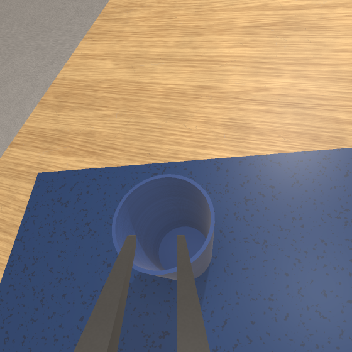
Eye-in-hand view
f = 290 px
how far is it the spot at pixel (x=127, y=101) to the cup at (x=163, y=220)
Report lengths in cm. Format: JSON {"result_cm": 22.7}
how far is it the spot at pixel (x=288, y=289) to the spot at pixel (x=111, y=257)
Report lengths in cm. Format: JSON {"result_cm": 18.2}
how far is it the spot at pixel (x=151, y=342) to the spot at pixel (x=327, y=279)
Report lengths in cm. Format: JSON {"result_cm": 17.0}
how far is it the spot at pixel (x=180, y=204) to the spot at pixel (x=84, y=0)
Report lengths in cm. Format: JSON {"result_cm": 260.0}
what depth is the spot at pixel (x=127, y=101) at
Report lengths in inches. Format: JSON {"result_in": 17.5}
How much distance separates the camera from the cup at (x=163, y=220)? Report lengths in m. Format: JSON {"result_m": 0.297}
